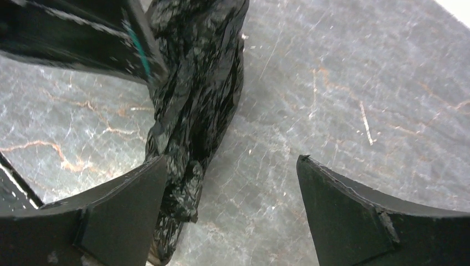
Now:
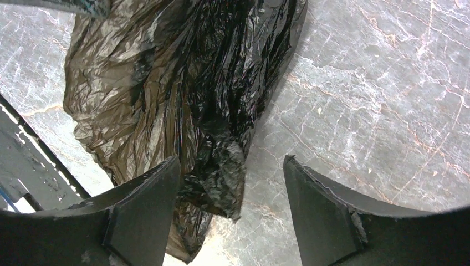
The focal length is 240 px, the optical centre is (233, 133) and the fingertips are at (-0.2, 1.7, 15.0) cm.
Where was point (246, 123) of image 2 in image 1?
[204, 153]
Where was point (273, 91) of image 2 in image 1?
[223, 135]
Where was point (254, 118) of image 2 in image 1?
[209, 151]
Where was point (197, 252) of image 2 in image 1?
[167, 261]
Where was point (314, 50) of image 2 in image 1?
[246, 111]
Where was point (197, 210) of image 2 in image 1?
[168, 222]
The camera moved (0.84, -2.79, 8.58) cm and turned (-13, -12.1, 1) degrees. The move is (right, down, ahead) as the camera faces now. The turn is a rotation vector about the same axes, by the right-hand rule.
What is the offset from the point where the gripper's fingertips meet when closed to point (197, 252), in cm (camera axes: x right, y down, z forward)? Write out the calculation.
Match in image 1: (167, 261)
Lens distortion: small
Without the rotation = (167, 261) rotated by (13, 12.1, -1) degrees = (224, 195)
Parallax in y = 195 - 252 = -57 px
Pixels from centre = 195 - 133 = 62 px
Depth = (focal length * move down - pixels from centre * move ahead) / parallax = (240 * (-2.79) - 62 * 8.58) / (-57) = (-669.6 - 531.96) / (-57) = -1201.56 / (-57) = 21.1 cm
Right of the camera = (x - centre x) * depth / focal length = (197 - 233) * 21.1 / 240 = -3.2 cm
Down from the camera = (y - centre y) * depth / focal length = (252 - 133) * 21.1 / 240 = 10.5 cm
From the fingertips = (right, down, depth) - fingertips = (-3.2, 10.5, 21.1) - (-0.2, 1.7, 15.0) = (-3.0, 8.8, 6.1) cm
Is that point where the fingertips would close? no
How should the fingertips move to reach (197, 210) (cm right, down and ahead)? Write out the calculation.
Match in image 1: (168, 222)
Lens distortion: small
Without the rotation = (168, 222) rotated by (13, 12.1, -1) degrees = (223, 163)
Parallax in y = 163 - 210 = -47 px
Pixels from centre = 163 - 133 = 30 px
Depth = (focal length * move down - pixels from centre * move ahead) / parallax = (240 * (-2.79) - 30 * 8.58) / (-47) = (-669.6 - 257.4) / (-47) = -927 / (-47) = 19.7 cm
Right of the camera = (x - centre x) * depth / focal length = (197 - 233) * 19.7 / 240 = -3.0 cm
Down from the camera = (y - centre y) * depth / focal length = (210 - 133) * 19.7 / 240 = 6.3 cm
From the fingertips = (right, down, depth) - fingertips = (-3.0, 6.3, 19.7) - (-0.2, 1.7, 15.0) = (-2.8, 4.6, 4.7) cm
Is that point where the fingertips would close? no
